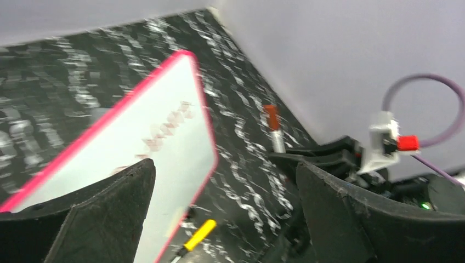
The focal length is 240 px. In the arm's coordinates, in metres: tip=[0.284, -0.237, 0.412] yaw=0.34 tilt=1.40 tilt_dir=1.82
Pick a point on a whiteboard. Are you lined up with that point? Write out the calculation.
Whiteboard: at (137, 142)
Spot straight below the gripper: (130, 229)
Gap right in the image ≈ -0.037 m, after correcting for the viewing angle (in raw pixels, the point is right of the landing spot)
Gap up in the image ≈ 0.086 m
Image right, in the arm's axes = (cos(yaw), sin(yaw)) = (cos(0.34), sin(0.34)) = (0.943, 0.333)
Image up, in the arm's axes = (-sin(yaw), cos(yaw)) = (-0.333, 0.943)
Move = gap right · image right + gap up · image up = -0.037 · (0.943, 0.333) + 0.086 · (-0.333, 0.943) = (-0.064, 0.069) m
New position = tip + move = (0.284, -0.237) + (-0.064, 0.069) = (0.220, -0.168) m
Length of the move = √((-0.064)² + 0.069²) = 0.094 m
Lined up (within 0.02 m)? 0.094 ≥ 0.02, so no
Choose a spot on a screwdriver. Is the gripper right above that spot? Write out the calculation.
Screwdriver: at (200, 235)
Spot straight below the gripper: (130, 229)
Gap right in the image ≈ 0.139 m
Gap up in the image ≈ -0.005 m
Image right, in the arm's axes = (cos(yaw), sin(yaw)) = (cos(0.34), sin(0.34)) = (0.943, 0.333)
Image up, in the arm's axes = (-sin(yaw), cos(yaw)) = (-0.333, 0.943)
Move = gap right · image right + gap up · image up = 0.139 · (0.943, 0.333) + (-0.005) · (-0.333, 0.943) = (0.133, 0.042) m
New position = tip + move = (0.284, -0.237) + (0.133, 0.042) = (0.417, -0.195) m
Length of the move = √(0.133² + 0.042²) = 0.139 m
Lined up (within 0.02 m)? 0.139 ≥ 0.02, so no
